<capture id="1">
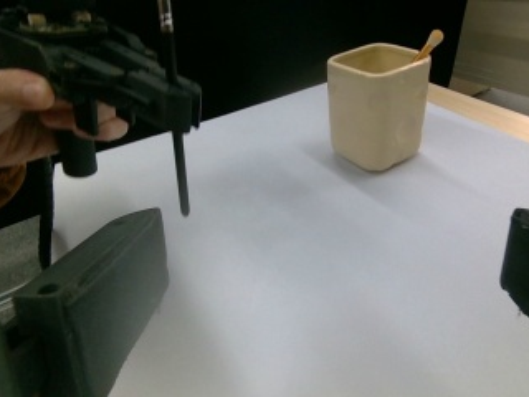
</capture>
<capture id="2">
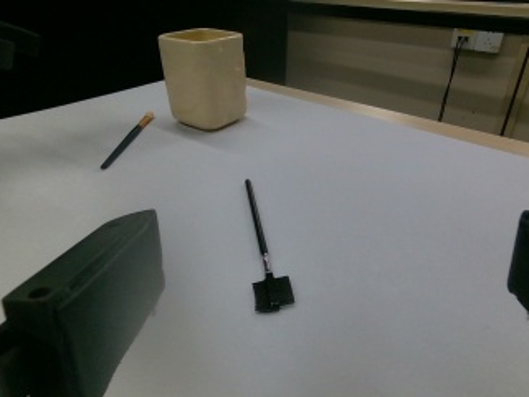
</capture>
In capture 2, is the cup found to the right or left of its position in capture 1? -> left
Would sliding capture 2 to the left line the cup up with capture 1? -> no
